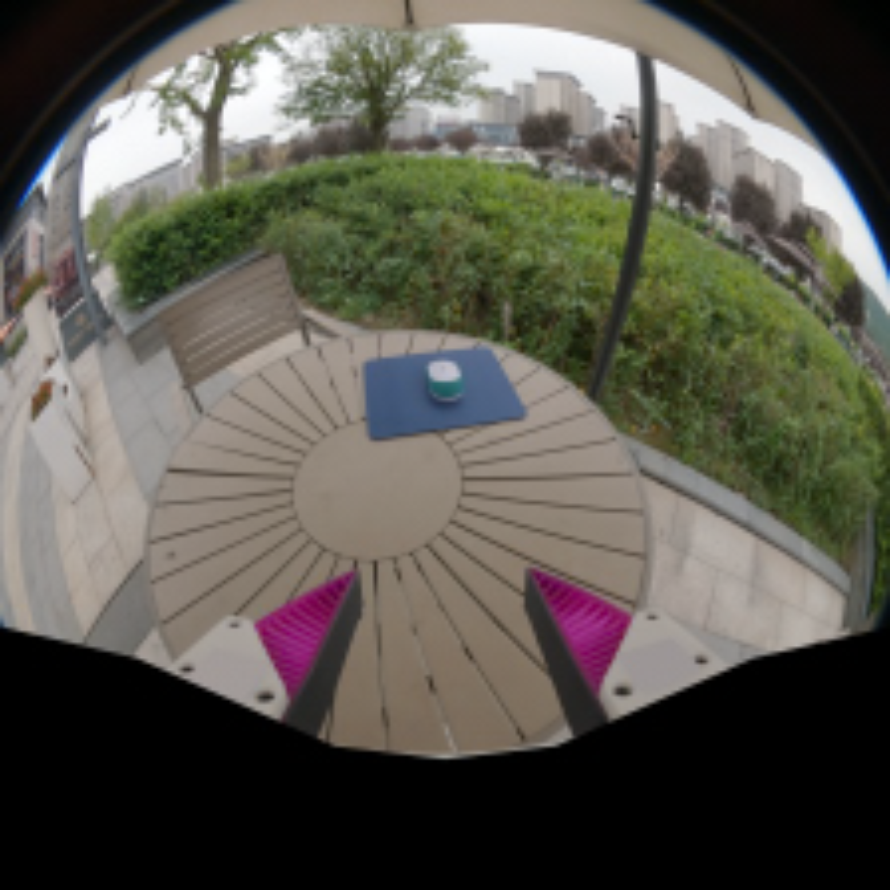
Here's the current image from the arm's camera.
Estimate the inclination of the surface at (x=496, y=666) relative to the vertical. 90°
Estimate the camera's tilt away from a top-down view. 41°
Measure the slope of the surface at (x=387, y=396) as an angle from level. 1°
